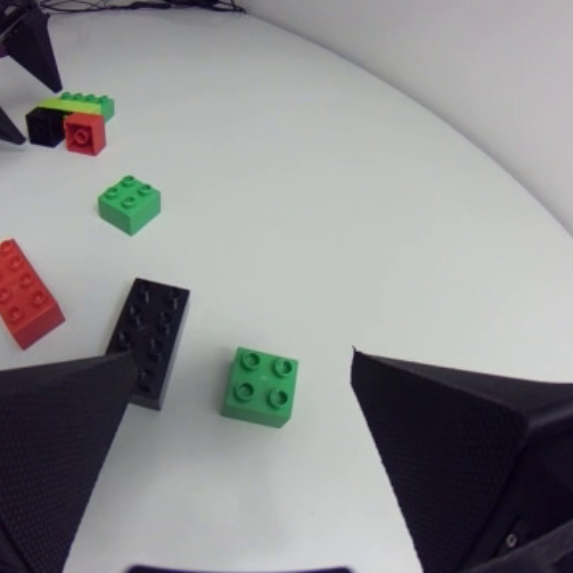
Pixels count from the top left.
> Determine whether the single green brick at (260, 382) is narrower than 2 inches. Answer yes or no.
yes
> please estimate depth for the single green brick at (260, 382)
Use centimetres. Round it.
around 17 centimetres
